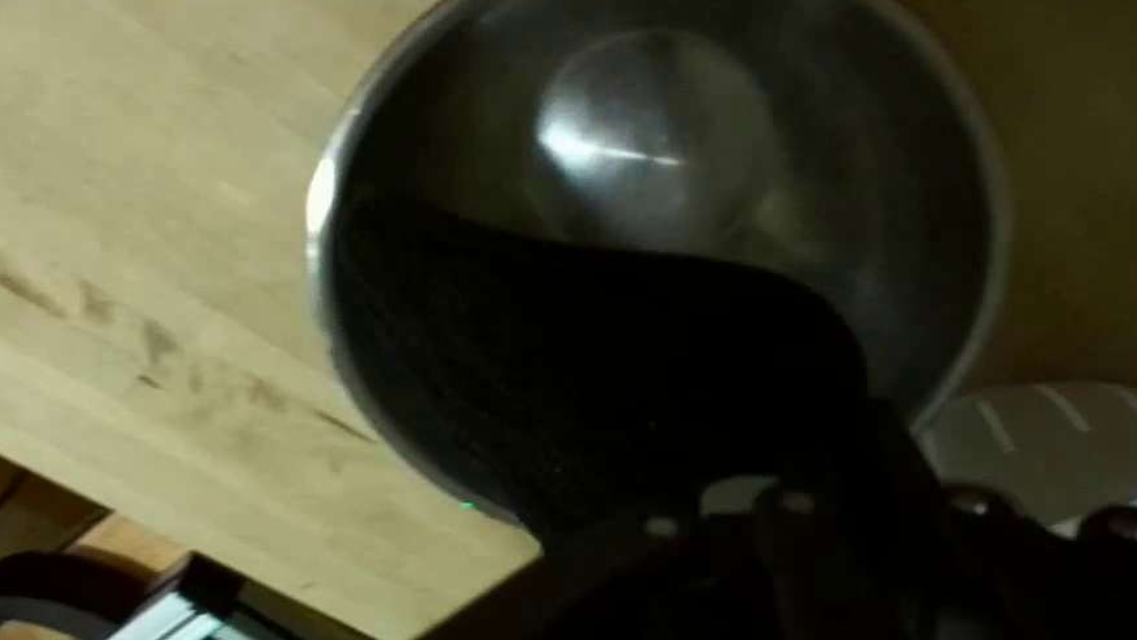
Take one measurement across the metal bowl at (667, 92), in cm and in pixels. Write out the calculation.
True size: about 19.9 cm
Edges: (310, 192), (1000, 172)
Size in pixels = sqrt((1000 - 310)^2 + (192 - 172)^2) = 690 px
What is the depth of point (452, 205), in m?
0.359
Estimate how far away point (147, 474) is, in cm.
47.2
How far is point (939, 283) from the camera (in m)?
0.335
